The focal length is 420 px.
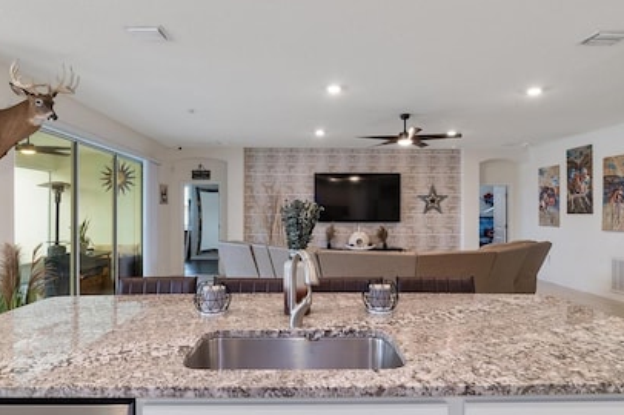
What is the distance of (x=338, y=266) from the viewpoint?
431 centimetres

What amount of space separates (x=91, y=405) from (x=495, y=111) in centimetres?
517

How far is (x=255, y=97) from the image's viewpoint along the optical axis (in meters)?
4.46

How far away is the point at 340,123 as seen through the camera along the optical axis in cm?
573

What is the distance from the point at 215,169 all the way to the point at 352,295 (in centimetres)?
657

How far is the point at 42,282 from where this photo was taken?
380cm

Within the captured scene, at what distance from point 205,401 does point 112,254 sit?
18.1ft

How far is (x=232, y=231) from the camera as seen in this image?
307 inches

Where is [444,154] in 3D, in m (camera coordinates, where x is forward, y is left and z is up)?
(8.19, -2.58, 1.03)

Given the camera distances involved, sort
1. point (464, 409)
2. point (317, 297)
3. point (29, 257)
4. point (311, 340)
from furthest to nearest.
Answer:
point (29, 257)
point (317, 297)
point (311, 340)
point (464, 409)

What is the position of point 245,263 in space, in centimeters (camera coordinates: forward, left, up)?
(540, 88, -73)

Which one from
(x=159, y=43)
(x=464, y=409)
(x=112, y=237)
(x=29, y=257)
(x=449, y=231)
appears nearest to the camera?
(x=464, y=409)

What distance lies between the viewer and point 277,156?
8051 mm

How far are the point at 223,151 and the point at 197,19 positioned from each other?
5432 millimetres

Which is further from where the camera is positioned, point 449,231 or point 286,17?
point 449,231

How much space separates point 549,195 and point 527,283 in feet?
10.1

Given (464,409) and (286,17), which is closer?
(464,409)

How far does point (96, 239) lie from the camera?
5428 millimetres

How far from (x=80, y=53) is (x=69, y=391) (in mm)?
2939

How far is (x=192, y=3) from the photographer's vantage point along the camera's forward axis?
239 cm

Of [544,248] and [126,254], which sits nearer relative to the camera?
[544,248]

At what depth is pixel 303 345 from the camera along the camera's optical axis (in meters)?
1.50

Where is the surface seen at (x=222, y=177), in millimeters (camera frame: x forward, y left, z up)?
(8164, 1775, 583)
